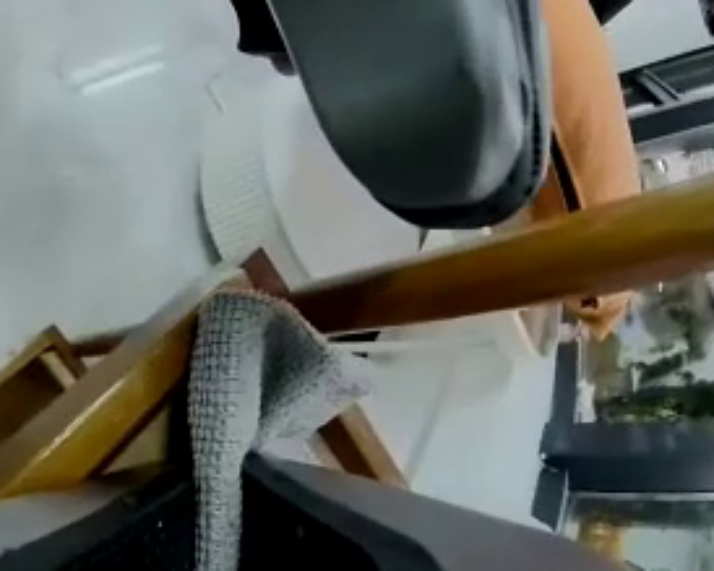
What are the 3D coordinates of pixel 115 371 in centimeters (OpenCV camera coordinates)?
(-5.9, 2.3, 8.6)

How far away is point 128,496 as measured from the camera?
7.2cm

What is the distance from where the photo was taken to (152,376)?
0.092 metres

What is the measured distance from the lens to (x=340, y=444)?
0.460 feet

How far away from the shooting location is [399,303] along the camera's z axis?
115 mm

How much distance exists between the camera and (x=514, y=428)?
25.08 inches

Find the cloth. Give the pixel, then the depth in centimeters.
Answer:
(222, 468), 9.0 centimeters

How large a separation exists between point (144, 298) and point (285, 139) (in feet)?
0.984

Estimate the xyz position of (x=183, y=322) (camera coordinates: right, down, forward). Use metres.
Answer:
(-0.045, 0.010, 0.097)

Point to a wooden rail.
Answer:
[621, 230]

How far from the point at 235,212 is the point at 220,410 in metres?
0.472

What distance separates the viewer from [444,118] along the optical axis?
4.5cm

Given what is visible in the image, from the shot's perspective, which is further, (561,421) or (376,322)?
(561,421)

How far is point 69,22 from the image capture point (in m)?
0.438

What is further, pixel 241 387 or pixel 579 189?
pixel 579 189

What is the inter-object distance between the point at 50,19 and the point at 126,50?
13.7 centimetres

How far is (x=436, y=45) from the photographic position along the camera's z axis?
0.135 ft

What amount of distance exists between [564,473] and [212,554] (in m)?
0.811
